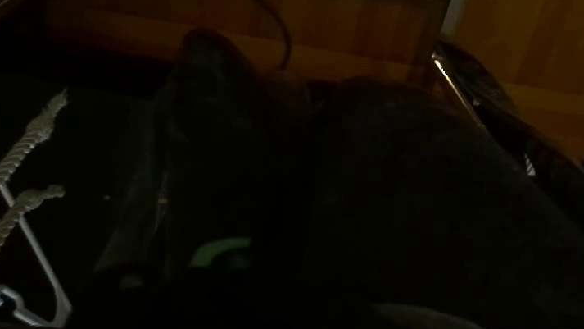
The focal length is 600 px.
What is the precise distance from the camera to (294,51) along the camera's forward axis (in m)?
1.240

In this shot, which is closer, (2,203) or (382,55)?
(2,203)

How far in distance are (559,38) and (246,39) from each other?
0.672 metres

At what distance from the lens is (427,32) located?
122.5 centimetres

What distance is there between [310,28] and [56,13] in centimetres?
48.7

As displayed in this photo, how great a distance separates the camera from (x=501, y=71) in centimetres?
128.5

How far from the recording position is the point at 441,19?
1167 millimetres

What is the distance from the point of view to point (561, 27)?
1.236 m

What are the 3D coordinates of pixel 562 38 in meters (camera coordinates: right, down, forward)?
(0.586, -0.273, 1.248)

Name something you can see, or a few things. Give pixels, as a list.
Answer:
- robe (440,194)

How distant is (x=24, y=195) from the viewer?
0.586 meters

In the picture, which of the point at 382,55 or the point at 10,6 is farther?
the point at 382,55

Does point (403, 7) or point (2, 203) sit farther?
point (403, 7)

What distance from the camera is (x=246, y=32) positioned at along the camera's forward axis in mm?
1216

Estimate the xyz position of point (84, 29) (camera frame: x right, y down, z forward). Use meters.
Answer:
(-0.401, -0.263, 1.203)

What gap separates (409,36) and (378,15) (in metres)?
0.080

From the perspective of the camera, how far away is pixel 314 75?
49.97 inches

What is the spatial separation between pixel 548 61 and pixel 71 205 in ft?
3.409
